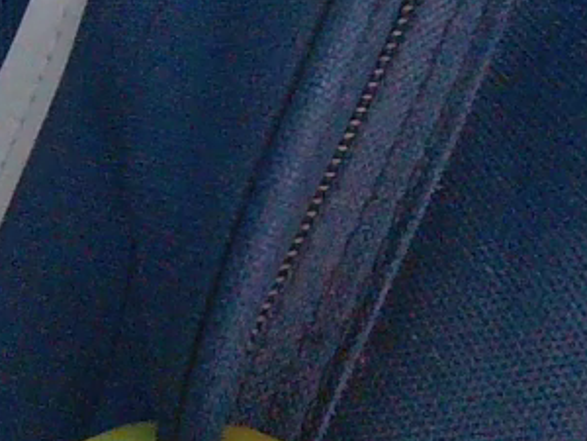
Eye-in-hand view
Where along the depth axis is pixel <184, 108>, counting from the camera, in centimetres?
9.5 cm
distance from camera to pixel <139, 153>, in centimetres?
10.1 cm
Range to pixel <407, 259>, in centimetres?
9.8 cm
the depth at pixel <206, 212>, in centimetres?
8.6 cm
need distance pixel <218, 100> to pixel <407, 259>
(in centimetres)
3.1 cm
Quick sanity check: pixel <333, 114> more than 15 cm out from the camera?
No
